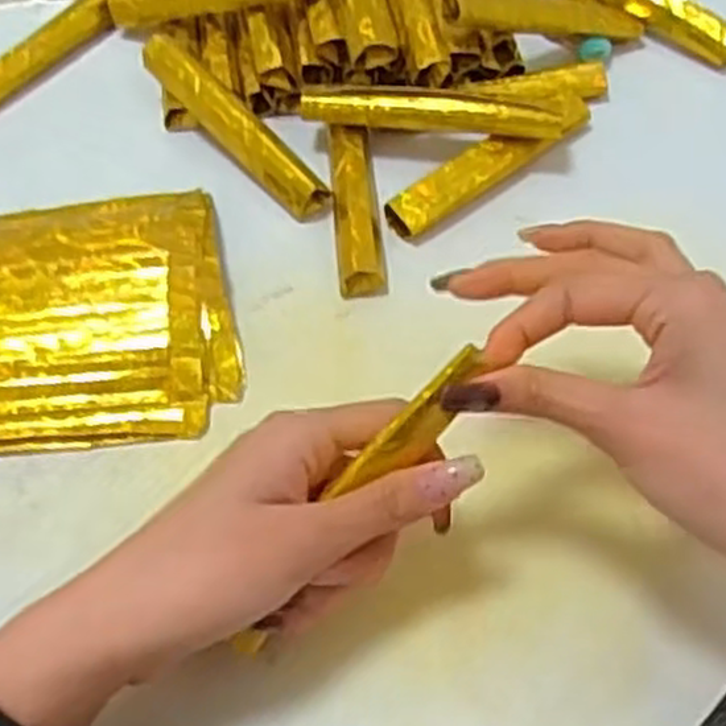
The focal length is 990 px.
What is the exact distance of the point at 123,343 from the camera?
1.401 ft

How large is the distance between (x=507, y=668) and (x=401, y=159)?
0.28m

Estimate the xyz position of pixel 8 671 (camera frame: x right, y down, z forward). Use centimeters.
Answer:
(-10.0, 8.7, 28.8)

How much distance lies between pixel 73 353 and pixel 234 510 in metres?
0.15

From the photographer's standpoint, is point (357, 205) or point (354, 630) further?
point (357, 205)

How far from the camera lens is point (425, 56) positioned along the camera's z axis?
498mm

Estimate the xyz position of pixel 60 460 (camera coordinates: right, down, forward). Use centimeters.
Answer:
(-12.4, 4.0, 41.4)

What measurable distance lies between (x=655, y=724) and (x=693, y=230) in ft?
0.82

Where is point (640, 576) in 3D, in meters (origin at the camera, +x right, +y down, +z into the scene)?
(0.105, 0.080, 0.369)

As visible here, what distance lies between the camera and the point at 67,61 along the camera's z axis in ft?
1.87

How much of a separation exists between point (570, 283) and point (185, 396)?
180 millimetres

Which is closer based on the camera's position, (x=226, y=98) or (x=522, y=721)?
(x=522, y=721)

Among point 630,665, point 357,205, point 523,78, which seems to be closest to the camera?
point 630,665

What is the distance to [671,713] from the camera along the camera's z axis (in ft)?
1.11

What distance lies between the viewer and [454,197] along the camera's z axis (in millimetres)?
483

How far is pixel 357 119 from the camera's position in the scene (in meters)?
0.51

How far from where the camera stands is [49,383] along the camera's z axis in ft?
1.39

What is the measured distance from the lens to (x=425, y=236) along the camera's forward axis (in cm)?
48.6

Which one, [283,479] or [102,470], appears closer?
[283,479]

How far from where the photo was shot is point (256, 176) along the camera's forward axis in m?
0.51

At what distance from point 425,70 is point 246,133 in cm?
9.6

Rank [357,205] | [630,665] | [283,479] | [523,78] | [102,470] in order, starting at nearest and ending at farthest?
[283,479]
[630,665]
[102,470]
[357,205]
[523,78]

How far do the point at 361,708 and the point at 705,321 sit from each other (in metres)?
0.18
